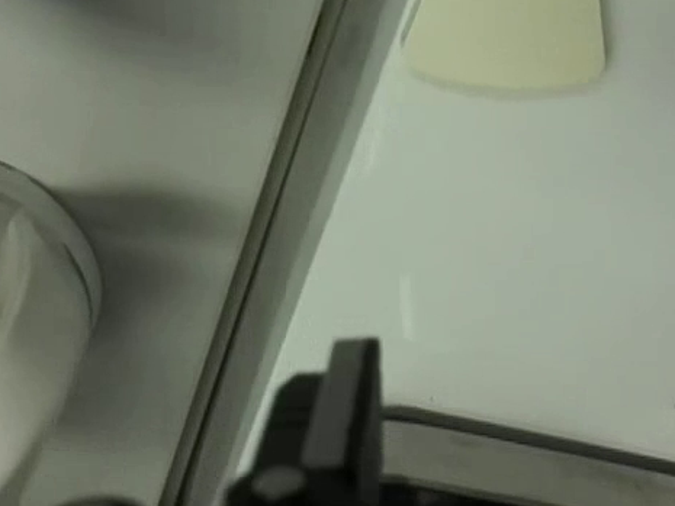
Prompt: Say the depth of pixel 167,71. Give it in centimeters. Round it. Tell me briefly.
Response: Relative to the camera, pixel 167,71 sits at a depth of 57 cm.

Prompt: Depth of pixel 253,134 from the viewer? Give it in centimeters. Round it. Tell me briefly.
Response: From the viewpoint of this photo, pixel 253,134 is 59 cm away.

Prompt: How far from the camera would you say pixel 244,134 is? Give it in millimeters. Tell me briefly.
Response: From the viewpoint of this photo, pixel 244,134 is 593 mm away.

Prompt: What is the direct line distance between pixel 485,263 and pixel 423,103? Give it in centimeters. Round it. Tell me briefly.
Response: The distance separating pixel 485,263 and pixel 423,103 is roughly 8 cm.

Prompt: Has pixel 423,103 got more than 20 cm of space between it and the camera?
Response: Yes

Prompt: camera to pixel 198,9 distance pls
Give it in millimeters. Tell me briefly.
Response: From the lens, pixel 198,9 is about 554 mm away.

